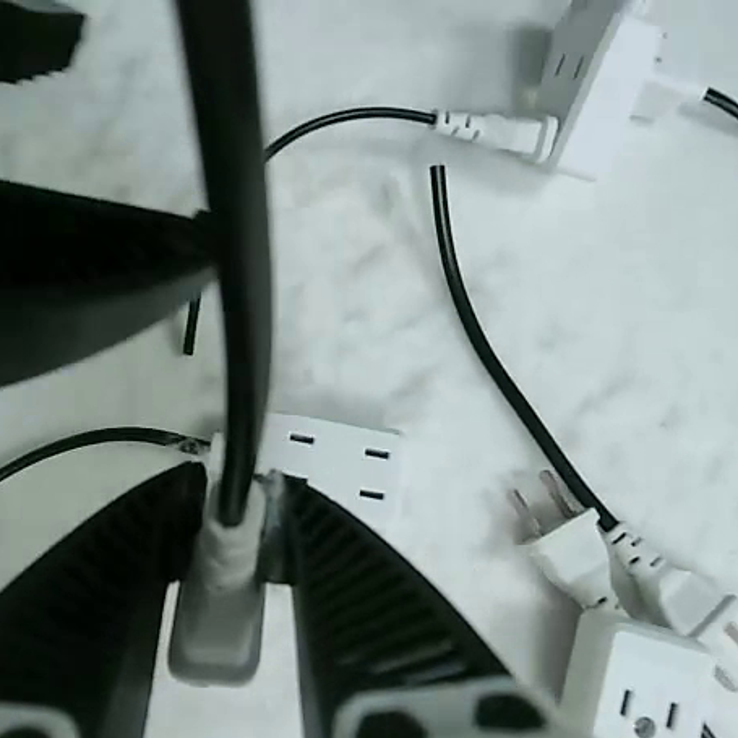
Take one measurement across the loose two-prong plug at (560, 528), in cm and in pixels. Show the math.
Physical size ≈ 3.9 cm
Endpoints: (546, 472), (579, 604)
Size in the image = sqrt((579 - 546)^2 + (604 - 472)^2) = 136 px
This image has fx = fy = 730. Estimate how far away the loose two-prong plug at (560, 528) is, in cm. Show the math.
Distance from the camera = focal length * physical size / size in the image = 730 * 3.9 / 136 = 20.9 cm
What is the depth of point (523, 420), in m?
0.234
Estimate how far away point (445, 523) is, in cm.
22.5
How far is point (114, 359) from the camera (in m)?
0.232
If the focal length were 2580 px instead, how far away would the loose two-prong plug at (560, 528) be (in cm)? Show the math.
Distance from the camera = focal length * physical size / size in the image = 2580 * 3.9 / 136 = 74.0 cm
